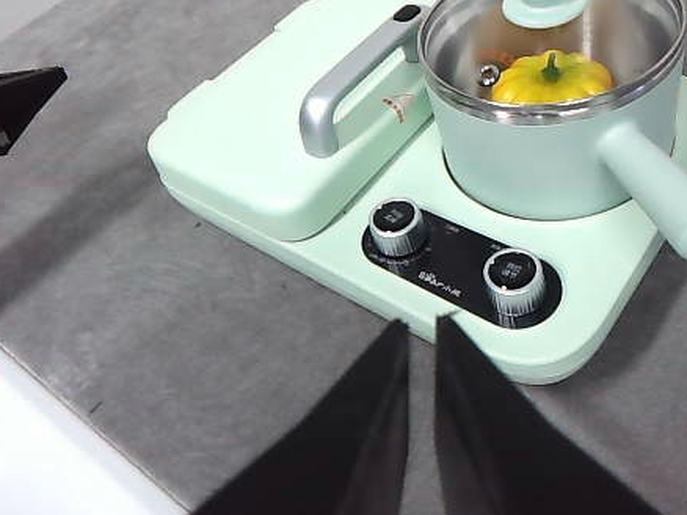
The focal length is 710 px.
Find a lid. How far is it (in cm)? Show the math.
Position in the image: (599, 8)
Edge pixels: (421, 36), (681, 36)
Apparent size = 681 - 421 = 260 px
True size ≈ 15.2 cm
Depth = focal length × true size / apparent size = 710 × 15.2 / 260 = 41.5 cm
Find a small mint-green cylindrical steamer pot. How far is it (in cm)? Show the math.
Position in the image: (560, 159)
Edge pixels: (444, 149), (678, 92)
Apparent size = √((678 - 444)² + (149 - 92)²) = 241 px
True size ≈ 14.2 cm
Depth = focal length × true size / apparent size = 710 × 14.2 / 241 = 41.8 cm
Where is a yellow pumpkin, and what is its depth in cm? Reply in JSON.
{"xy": [554, 76], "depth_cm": 44.2}
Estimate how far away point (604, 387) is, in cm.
41.2
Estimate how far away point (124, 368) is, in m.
0.490
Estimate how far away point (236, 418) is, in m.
0.445
